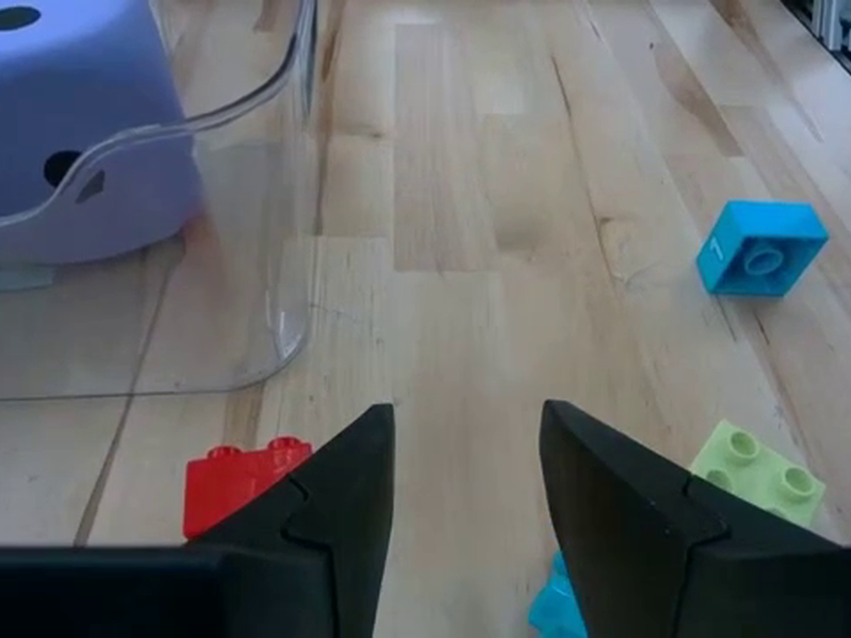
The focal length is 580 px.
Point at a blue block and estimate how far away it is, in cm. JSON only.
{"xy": [766, 238], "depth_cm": 20.6}
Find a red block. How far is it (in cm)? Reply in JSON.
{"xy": [231, 475], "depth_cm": 14.4}
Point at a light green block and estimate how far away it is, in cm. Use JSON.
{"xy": [736, 463], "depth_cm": 16.1}
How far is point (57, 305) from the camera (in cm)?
21.3
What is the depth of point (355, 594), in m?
0.071
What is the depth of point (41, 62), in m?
0.172
